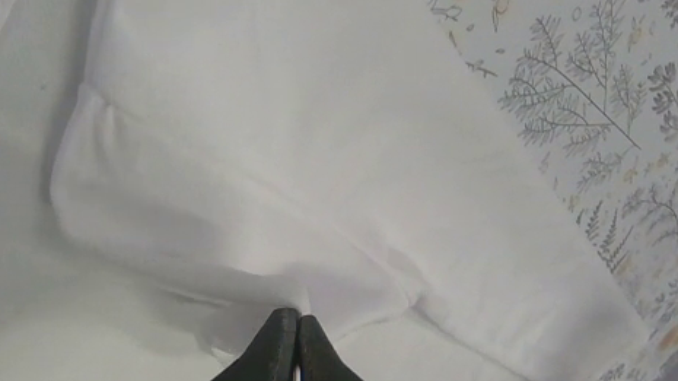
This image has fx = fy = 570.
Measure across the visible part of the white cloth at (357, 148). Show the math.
Actual span ≈ 15.1 cm
Endpoints: (164, 284), (467, 72)
Span in the image = √((467 − 164)² + (284 − 72)²) = 370 px
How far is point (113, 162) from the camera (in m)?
0.17
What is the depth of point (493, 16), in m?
0.24
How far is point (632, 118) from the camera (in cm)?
34.4
